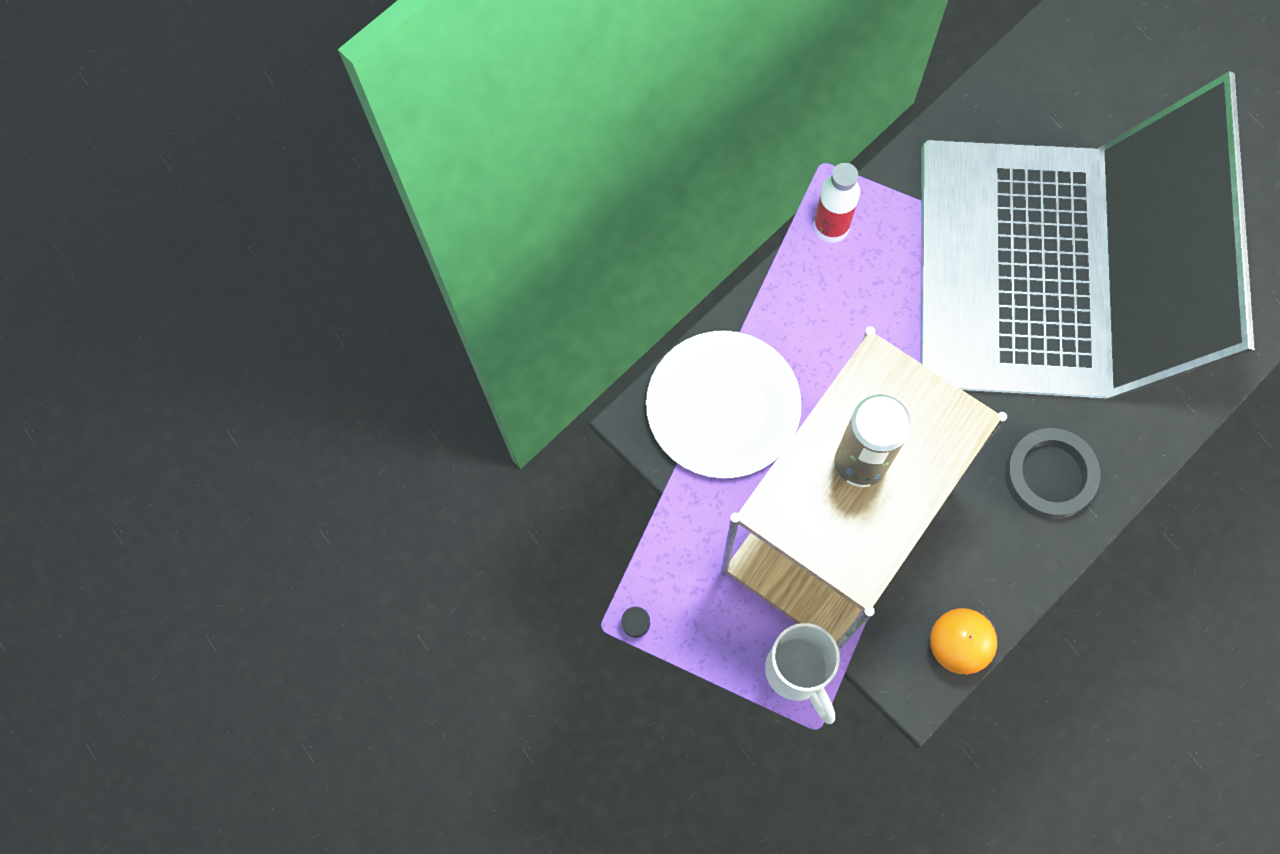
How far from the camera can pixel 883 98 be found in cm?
246.7

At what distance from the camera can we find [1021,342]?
63.22 inches

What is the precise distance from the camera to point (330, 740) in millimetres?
2310

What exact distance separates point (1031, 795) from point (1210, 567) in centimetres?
52.9

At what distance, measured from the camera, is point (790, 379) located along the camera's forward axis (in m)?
1.595

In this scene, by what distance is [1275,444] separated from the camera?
2.428 meters

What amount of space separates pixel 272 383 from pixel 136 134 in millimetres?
624

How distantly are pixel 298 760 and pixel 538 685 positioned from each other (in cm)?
43.6

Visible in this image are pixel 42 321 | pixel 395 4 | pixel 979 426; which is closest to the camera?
pixel 395 4

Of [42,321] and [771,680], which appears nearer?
[771,680]

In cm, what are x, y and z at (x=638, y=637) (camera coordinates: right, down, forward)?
(-0.2, 24.3, 152.3)

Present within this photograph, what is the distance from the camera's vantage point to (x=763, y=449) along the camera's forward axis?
1.574 m

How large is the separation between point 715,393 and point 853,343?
0.600 ft

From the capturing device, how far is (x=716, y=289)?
254.3cm

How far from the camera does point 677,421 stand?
1.593 meters

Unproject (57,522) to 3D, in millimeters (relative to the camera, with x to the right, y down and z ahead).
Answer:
(-1076, 176, 2436)

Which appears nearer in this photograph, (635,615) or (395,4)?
(395,4)
